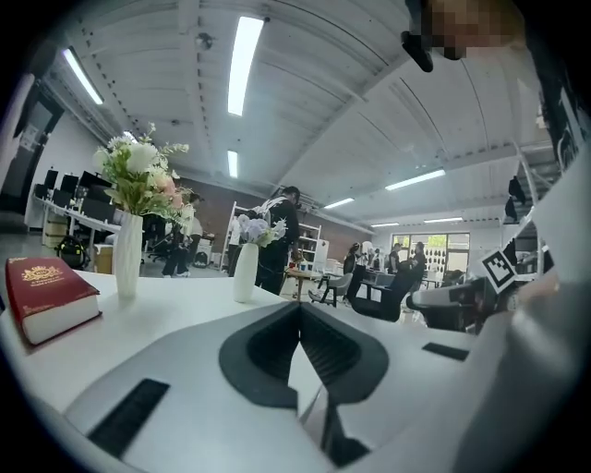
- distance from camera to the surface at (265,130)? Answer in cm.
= 210.3
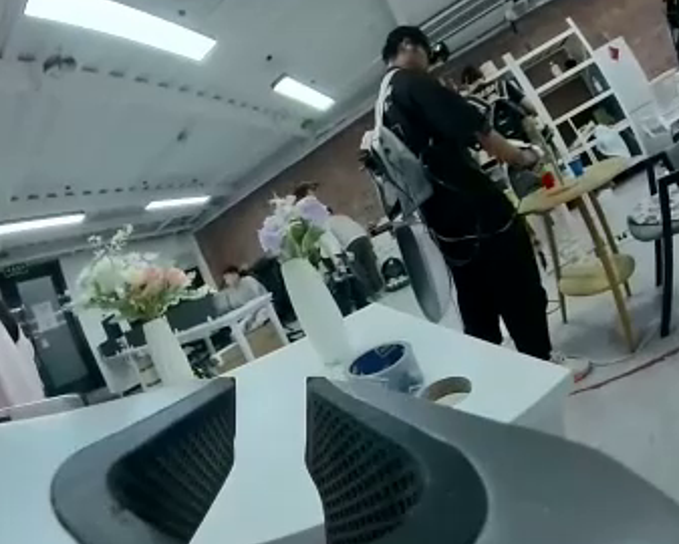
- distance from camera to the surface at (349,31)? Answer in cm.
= 272.7
